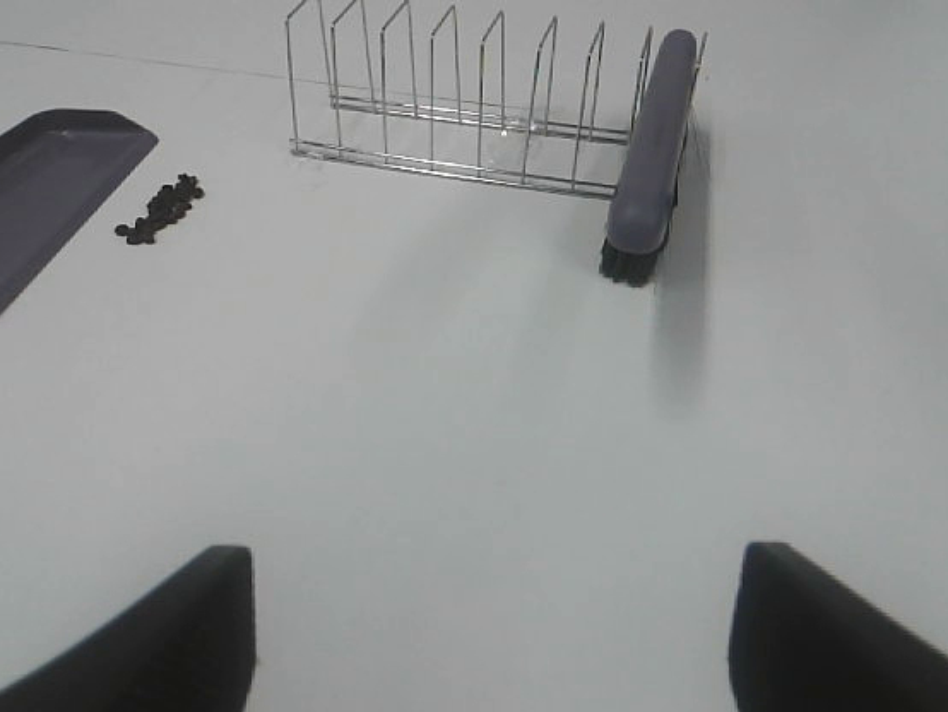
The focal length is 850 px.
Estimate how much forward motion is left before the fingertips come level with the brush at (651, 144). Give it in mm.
About 432 millimetres

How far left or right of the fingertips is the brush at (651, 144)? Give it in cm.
Right by 10 centimetres

